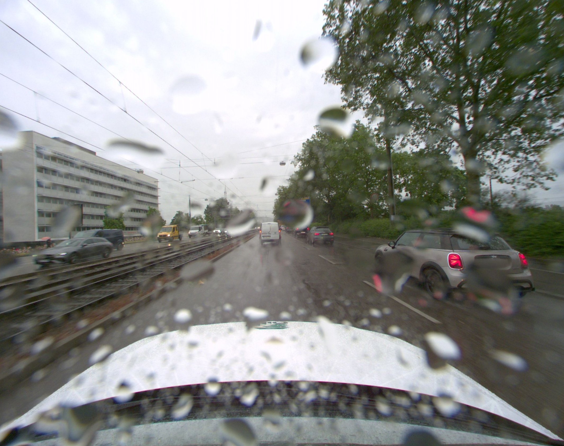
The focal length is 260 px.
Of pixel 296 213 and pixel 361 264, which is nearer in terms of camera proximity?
pixel 361 264

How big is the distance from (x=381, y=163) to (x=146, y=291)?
2622 cm

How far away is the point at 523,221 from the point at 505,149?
6.29 meters

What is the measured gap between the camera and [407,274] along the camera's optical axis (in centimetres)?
647

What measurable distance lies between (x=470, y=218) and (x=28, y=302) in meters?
18.0

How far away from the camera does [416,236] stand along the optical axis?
21.8 feet

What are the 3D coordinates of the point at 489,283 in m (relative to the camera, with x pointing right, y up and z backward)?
(3.48, -1.01, -4.62)

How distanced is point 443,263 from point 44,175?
260 ft

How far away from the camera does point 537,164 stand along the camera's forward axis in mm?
15093

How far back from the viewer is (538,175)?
1521 centimetres

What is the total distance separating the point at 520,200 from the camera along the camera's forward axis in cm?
1343

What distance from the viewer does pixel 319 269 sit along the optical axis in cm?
910

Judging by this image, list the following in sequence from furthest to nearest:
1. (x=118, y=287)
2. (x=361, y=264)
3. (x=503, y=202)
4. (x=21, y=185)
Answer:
(x=21, y=185)
(x=503, y=202)
(x=361, y=264)
(x=118, y=287)

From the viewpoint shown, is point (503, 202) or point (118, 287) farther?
point (503, 202)

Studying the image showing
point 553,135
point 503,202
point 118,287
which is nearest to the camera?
point 118,287

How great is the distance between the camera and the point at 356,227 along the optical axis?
29.2m

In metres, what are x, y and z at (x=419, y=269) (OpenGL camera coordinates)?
(3.04, -1.02, -6.00)

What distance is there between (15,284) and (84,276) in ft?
7.42

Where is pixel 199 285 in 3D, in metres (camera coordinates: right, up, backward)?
(-2.25, -1.65, -6.80)

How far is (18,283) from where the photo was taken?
28.7 ft

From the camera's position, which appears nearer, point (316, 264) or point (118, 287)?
point (118, 287)

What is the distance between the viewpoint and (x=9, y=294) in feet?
23.7

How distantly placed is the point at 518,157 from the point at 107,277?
828 inches
